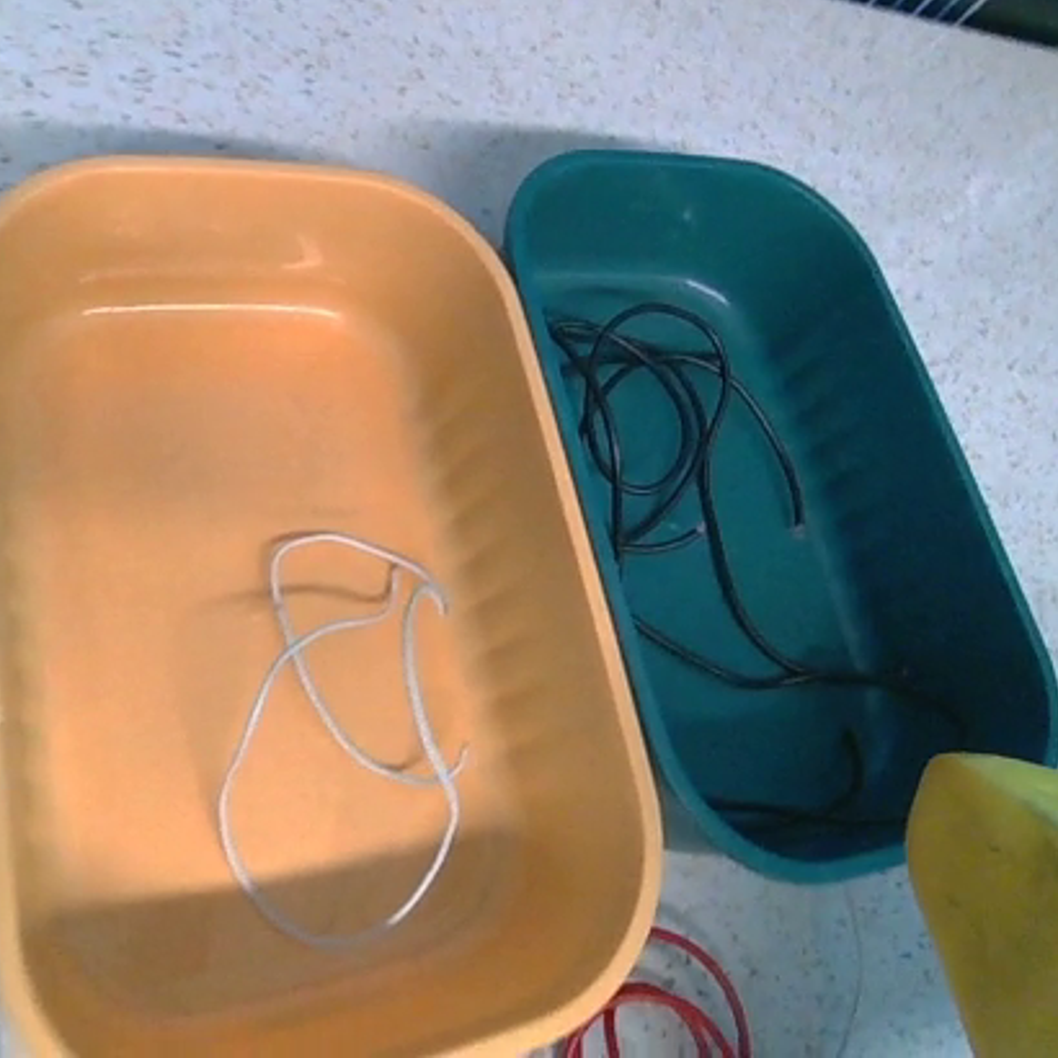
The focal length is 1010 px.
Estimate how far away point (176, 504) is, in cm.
31.5
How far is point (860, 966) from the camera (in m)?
0.335
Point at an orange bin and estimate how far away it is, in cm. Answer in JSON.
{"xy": [86, 336], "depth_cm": 32.4}
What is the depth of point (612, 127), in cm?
46.7
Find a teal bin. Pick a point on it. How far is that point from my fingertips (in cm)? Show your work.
Where the fingertips would meet: at (405, 806), depth ≈ 9.3 cm
Teal bin: at (961, 568), depth ≈ 35.3 cm
Forward = object depth − fingertip depth = 35.3 − 9.3 = 26.0 cm
Right of the fingertips ≈ 20.0 cm
Down from the fingertips ≈ 1.2 cm
Total distance = √(forward² + right² + down²) = √(26.0² + 20.0² + 1.2²) = 32.8 cm
